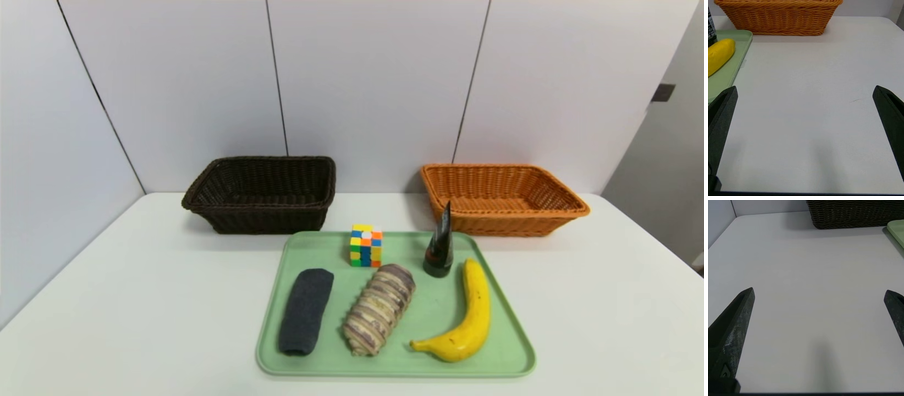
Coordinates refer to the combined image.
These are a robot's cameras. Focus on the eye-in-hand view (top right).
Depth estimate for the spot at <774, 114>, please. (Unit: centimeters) 24.3 centimeters
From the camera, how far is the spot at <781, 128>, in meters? 0.226 meters
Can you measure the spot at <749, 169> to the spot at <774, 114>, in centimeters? 8.2 centimeters
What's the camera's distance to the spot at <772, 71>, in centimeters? 32.4 centimeters
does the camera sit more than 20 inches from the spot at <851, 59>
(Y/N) N
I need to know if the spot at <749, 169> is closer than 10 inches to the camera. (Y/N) Y
